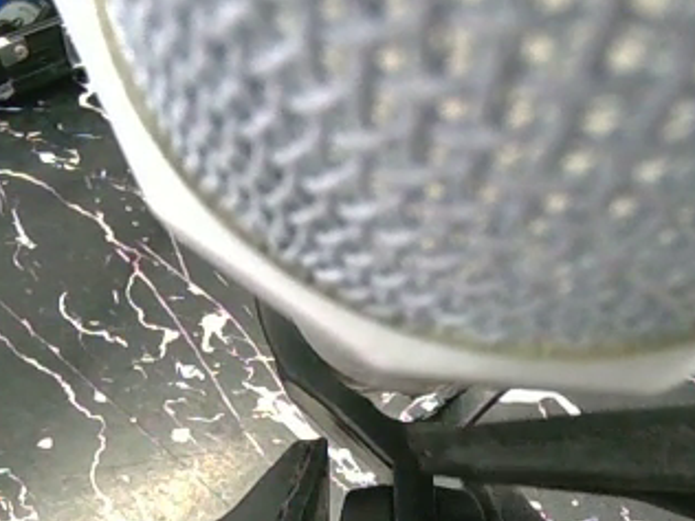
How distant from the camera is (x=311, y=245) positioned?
7.2cm

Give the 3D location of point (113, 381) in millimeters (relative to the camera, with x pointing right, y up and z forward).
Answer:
(-91, -48, 341)

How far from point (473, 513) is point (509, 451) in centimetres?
2.5

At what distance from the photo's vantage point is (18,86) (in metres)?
0.45

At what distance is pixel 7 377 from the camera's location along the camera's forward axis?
33.9 cm

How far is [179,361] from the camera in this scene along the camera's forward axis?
35.1 cm

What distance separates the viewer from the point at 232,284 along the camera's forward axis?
382 mm

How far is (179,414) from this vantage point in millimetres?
333

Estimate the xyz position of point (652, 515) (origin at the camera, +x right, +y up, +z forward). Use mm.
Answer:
(118, -98, 316)

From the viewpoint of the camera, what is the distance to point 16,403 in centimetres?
33.1

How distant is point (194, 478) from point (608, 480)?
0.832ft

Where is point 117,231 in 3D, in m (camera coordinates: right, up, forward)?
(-0.102, 0.012, 0.399)

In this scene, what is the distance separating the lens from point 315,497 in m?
0.12

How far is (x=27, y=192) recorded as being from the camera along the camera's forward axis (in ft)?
1.35
